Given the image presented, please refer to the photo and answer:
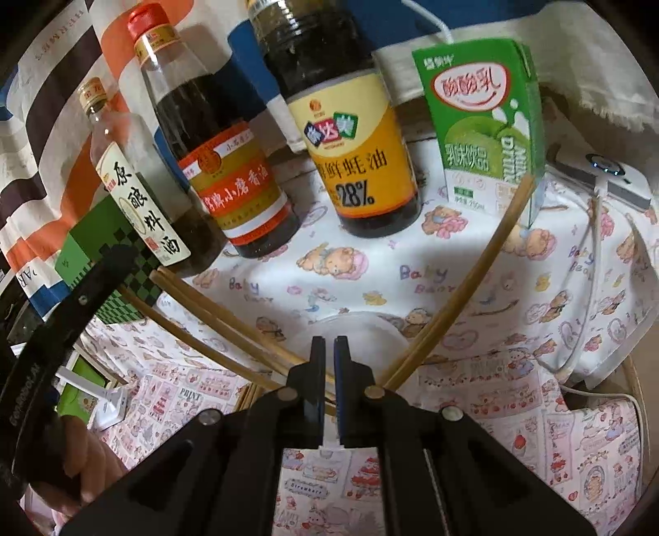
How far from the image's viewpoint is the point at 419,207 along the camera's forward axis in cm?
15.6

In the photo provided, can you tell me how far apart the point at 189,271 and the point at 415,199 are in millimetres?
220

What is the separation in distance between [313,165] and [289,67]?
0.441 ft

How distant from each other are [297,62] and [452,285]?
0.516 feet

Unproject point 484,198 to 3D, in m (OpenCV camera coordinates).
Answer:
(0.097, -0.050, 0.129)

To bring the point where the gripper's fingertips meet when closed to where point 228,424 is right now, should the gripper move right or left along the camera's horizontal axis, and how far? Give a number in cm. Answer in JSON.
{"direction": "left", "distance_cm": 3.2}

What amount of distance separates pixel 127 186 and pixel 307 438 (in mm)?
242

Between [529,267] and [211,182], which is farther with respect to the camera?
[211,182]

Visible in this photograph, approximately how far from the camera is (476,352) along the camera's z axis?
0.667 feet

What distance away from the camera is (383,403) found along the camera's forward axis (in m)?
0.07

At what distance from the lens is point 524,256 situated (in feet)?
0.41

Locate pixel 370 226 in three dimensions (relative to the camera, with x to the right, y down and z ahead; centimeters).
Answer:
(2.6, -3.2, 15.4)

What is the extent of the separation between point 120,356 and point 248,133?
0.61 metres

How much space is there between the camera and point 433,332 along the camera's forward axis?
4.18 inches

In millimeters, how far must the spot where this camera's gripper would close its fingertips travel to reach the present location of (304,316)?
75

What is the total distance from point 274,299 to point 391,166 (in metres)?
0.13

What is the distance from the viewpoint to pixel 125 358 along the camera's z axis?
17.65 inches

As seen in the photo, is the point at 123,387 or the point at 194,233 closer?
the point at 194,233

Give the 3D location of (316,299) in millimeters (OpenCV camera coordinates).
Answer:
(-8, 16, 184)

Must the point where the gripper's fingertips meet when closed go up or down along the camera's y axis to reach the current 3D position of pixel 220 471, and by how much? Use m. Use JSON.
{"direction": "down", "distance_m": 0.018}

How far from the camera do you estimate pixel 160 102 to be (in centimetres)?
12.1

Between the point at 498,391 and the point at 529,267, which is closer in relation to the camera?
the point at 529,267

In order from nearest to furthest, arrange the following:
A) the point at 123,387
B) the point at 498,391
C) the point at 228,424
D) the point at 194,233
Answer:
the point at 228,424 < the point at 498,391 < the point at 194,233 < the point at 123,387

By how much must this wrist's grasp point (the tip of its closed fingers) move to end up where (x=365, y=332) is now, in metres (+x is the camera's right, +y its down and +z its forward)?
(0.027, 0.004, 0.055)

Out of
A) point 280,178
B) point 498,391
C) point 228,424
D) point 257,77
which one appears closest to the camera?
point 228,424

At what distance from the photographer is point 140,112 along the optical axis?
0.468 feet

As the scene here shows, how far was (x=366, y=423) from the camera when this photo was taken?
0.07m
